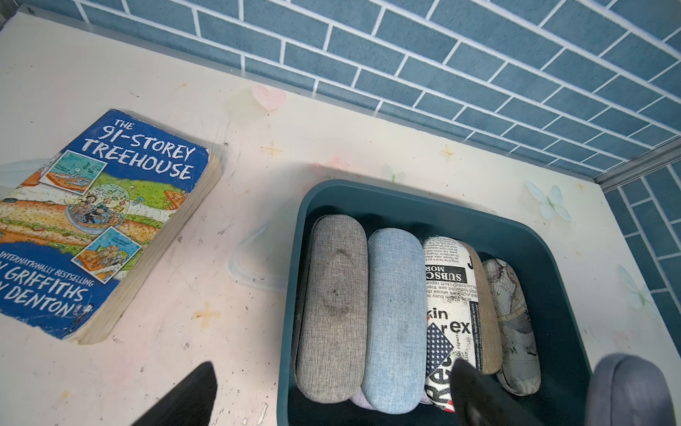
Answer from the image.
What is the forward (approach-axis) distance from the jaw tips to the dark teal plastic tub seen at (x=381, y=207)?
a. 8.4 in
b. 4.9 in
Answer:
a. 8.4 in
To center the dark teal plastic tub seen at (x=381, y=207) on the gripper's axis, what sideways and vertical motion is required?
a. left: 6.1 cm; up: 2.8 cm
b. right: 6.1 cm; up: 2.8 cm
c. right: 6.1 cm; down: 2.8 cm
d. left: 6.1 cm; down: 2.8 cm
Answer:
c. right: 6.1 cm; down: 2.8 cm
